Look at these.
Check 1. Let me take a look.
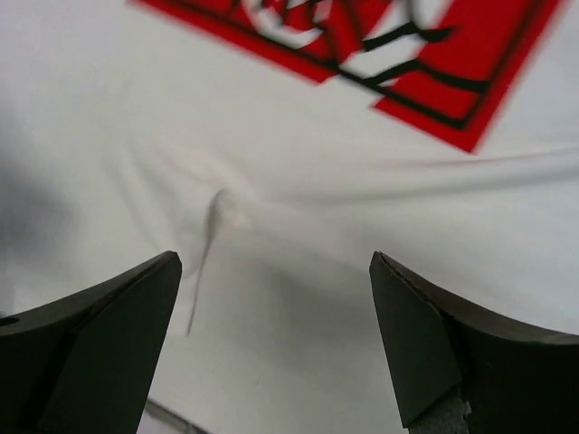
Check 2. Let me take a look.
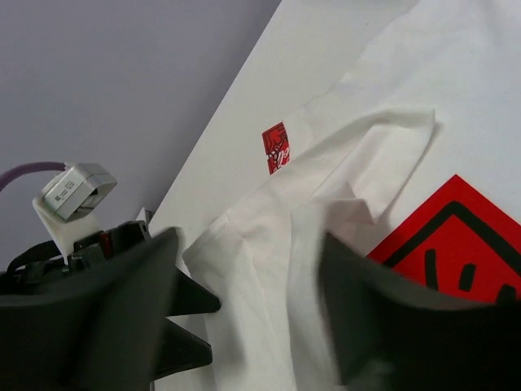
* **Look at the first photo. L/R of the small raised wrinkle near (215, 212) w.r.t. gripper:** Left.
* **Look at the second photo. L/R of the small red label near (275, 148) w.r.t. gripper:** Right.
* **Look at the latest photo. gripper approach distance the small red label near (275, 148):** 173 mm.
